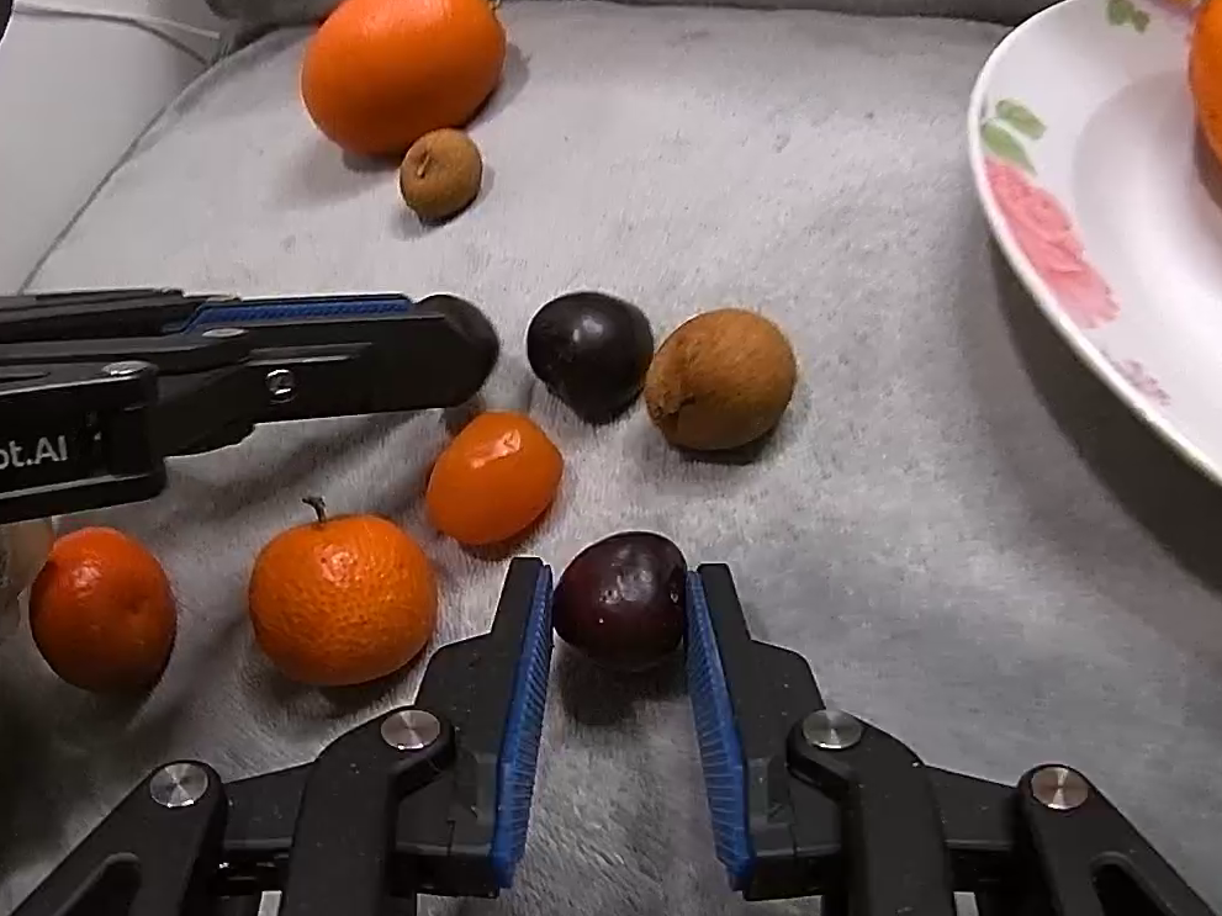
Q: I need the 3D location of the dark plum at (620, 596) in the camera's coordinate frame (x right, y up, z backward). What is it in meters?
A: [0.002, -0.031, -0.114]
